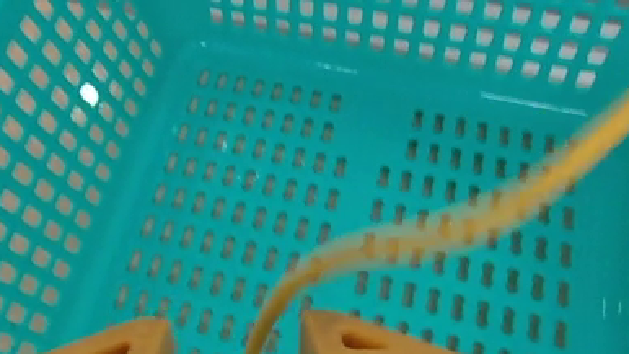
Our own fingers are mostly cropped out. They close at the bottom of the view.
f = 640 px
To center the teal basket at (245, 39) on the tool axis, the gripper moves 0.6 centimeters to the right and 2.9 centimeters down.
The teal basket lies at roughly 29.6 centimeters from the camera.
